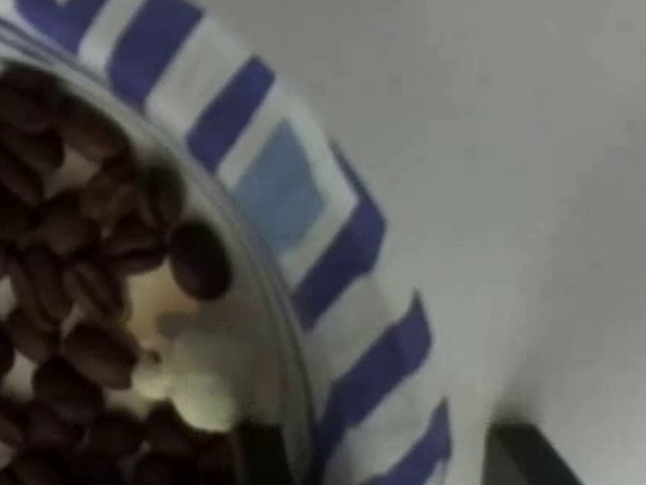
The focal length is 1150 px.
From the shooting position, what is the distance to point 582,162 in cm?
15.6

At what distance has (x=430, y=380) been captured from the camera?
138 mm

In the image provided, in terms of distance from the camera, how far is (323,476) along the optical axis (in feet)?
0.456

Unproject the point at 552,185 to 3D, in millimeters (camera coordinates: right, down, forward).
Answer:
(30, -7, 158)

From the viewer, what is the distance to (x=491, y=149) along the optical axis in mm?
157

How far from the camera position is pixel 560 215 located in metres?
0.159

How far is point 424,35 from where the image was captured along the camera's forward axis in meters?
0.153

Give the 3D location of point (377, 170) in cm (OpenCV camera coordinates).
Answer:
(0.7, -1.0, 16.1)

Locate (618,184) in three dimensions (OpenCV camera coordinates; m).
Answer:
(0.038, -0.007, 0.156)

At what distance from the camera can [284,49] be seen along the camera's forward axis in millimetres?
157

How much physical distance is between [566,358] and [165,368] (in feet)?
0.188

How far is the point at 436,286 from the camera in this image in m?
0.165

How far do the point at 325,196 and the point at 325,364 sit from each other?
0.066 feet

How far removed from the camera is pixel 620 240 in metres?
0.159
